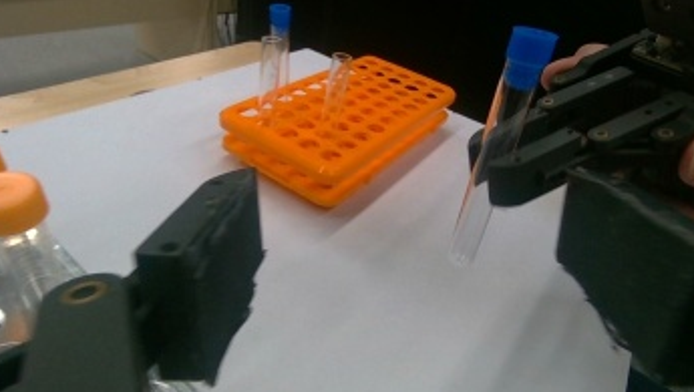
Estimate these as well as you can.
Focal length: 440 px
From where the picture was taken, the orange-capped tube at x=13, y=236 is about 0.147 m away.
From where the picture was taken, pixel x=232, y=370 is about 0.241 m away.
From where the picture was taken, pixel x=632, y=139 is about 0.166 m away.
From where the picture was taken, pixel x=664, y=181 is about 0.179 m away.
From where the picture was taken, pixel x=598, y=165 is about 0.170 m away.
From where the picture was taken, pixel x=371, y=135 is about 0.373 m away.
